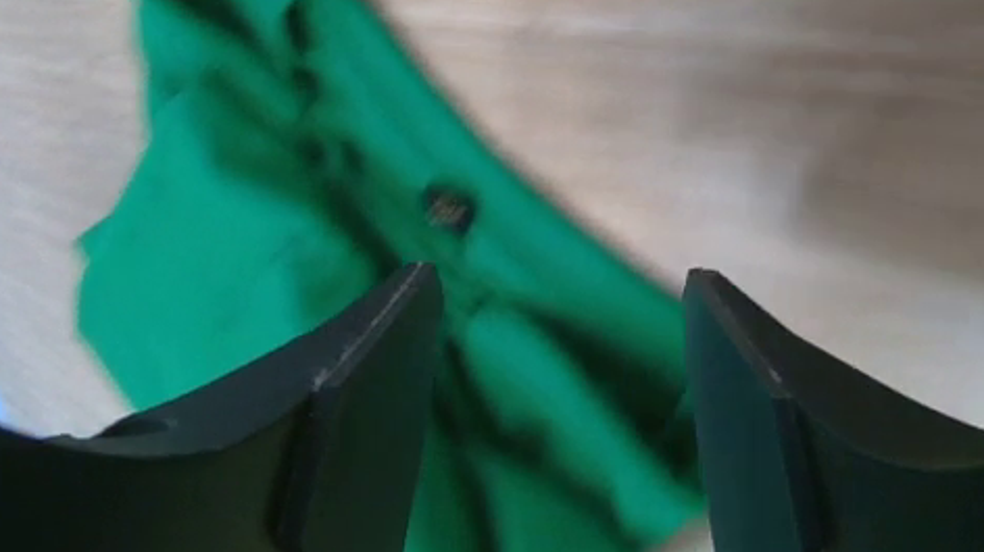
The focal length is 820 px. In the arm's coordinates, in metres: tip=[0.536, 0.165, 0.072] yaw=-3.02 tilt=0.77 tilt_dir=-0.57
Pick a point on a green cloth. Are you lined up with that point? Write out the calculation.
Green cloth: pixel (307, 165)
Going straight down, the gripper lands at: (675, 205)
Offset right in the image: about -0.109 m
Offset up in the image: about -0.013 m (as if seen from straight overhead; perspective puts the point's pixel above the landing spot)
Image right, in the arm's axes = (cos(yaw), sin(yaw)) = (cos(-3.02), sin(-3.02)) = (-0.993, -0.121)
Image up, in the arm's axes = (-sin(yaw), cos(yaw)) = (0.121, -0.993)
Move = offset right * image right + offset up * image up = -0.109 * (-0.993, -0.121) + (-0.013) * (0.121, -0.993) = (0.107, 0.026) m
New position = tip + move = (0.536, 0.165) + (0.107, 0.026) = (0.643, 0.191) m
Distance to move = sqrt(0.107^2 + 0.026^2) = 0.110 m
Lined up (within 0.02 m)? 0.110 >= 0.02, so no
